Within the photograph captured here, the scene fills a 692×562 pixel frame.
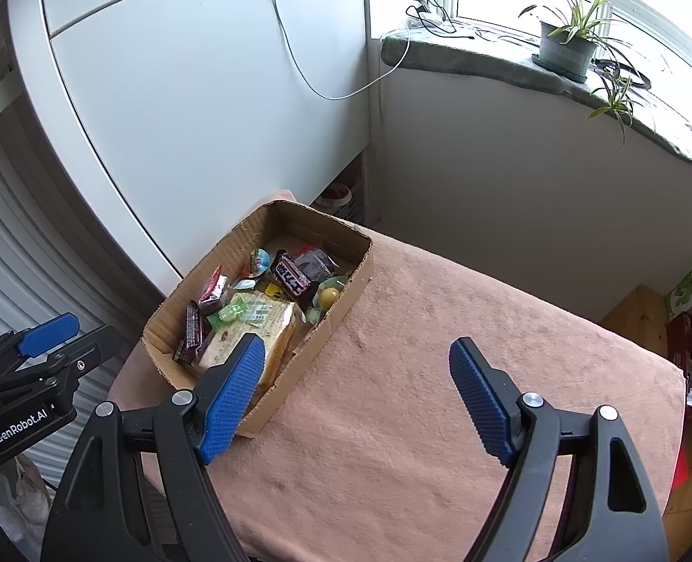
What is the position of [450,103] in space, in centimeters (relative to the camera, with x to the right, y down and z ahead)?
(23.9, -40.6, 55.5)

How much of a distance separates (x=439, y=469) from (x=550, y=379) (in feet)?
0.55

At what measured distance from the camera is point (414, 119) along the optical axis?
642 millimetres

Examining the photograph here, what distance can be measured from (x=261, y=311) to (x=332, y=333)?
85mm

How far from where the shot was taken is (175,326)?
1.044 feet

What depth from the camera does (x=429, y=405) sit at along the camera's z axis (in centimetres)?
28.1

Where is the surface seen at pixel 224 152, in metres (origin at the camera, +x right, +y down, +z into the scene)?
(-0.180, -0.185, 0.374)

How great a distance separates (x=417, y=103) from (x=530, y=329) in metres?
0.57

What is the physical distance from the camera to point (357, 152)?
0.74 meters

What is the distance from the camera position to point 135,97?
21.4 centimetres

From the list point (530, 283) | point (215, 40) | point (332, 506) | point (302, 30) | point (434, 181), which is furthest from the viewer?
point (530, 283)

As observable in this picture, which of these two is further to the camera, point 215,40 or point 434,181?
point 434,181

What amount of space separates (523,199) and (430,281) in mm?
503

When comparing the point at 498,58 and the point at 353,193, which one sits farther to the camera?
the point at 353,193

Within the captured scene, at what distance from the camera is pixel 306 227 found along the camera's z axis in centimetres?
38.9

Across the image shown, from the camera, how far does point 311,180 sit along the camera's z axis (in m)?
0.61

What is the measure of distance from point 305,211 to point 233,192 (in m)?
0.15

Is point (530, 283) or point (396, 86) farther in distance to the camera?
point (530, 283)

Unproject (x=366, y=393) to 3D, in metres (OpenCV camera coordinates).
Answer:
(0.021, 0.119, 0.294)

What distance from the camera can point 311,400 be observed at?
29.2cm

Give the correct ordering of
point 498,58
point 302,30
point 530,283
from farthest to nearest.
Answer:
1. point 530,283
2. point 498,58
3. point 302,30

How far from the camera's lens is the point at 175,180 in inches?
12.70

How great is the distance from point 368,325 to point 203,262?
8.41 inches
